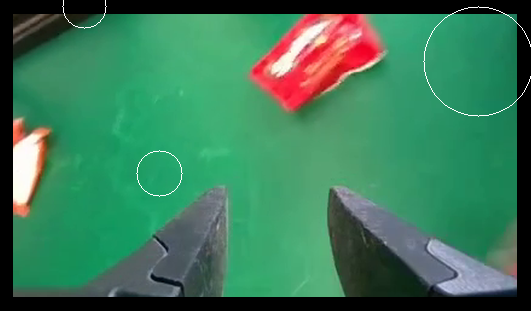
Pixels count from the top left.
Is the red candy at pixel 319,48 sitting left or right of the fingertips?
right

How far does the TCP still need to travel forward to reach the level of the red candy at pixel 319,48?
around 166mm

